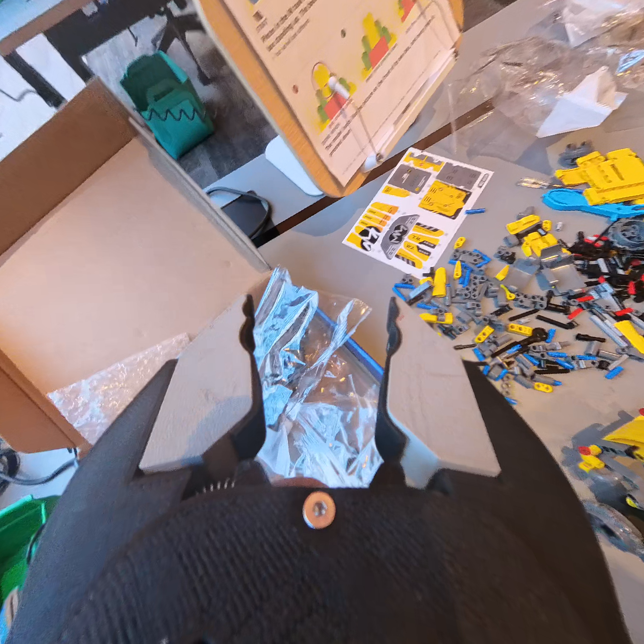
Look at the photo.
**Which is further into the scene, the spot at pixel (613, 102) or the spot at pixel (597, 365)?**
spot at pixel (613, 102)

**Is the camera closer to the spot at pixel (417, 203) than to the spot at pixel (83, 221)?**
no

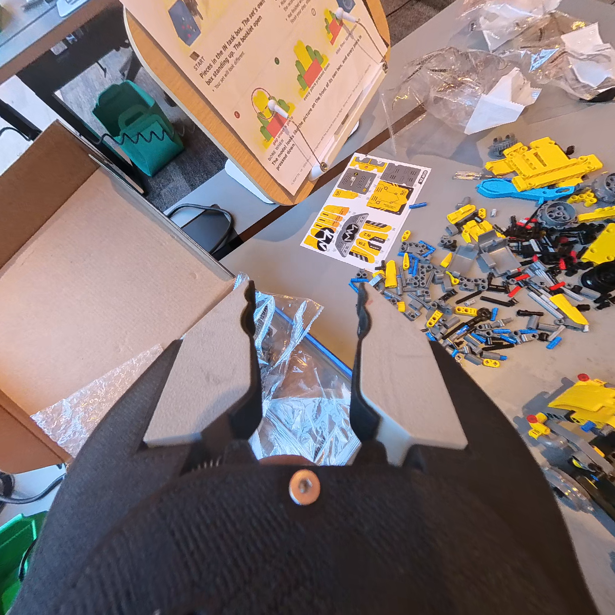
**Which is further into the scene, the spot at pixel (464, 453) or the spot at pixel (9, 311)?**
spot at pixel (9, 311)

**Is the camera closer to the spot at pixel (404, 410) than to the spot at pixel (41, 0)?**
yes

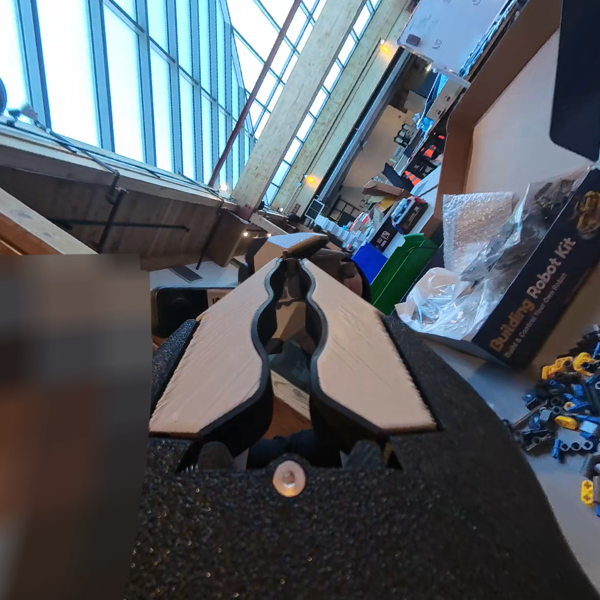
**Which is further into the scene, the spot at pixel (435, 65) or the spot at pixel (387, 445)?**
spot at pixel (435, 65)

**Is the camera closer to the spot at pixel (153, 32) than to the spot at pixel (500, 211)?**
no

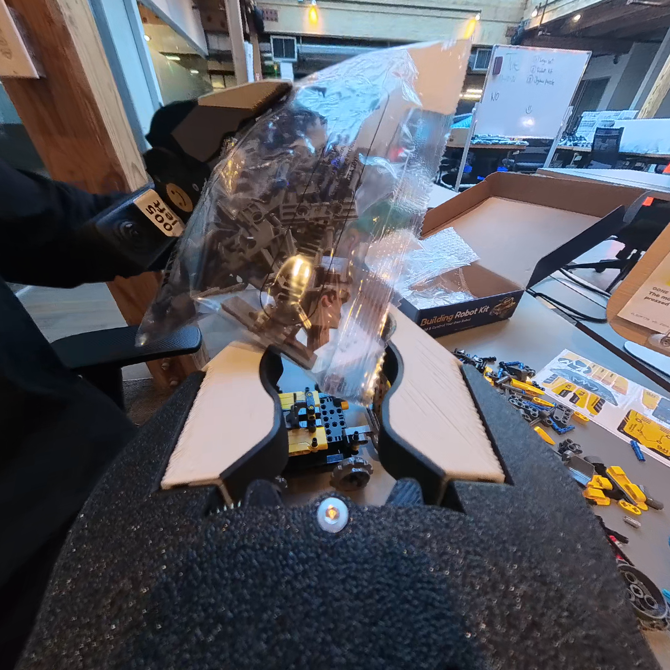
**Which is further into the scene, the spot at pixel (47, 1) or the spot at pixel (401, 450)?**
spot at pixel (47, 1)

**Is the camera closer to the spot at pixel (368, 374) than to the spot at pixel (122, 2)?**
yes

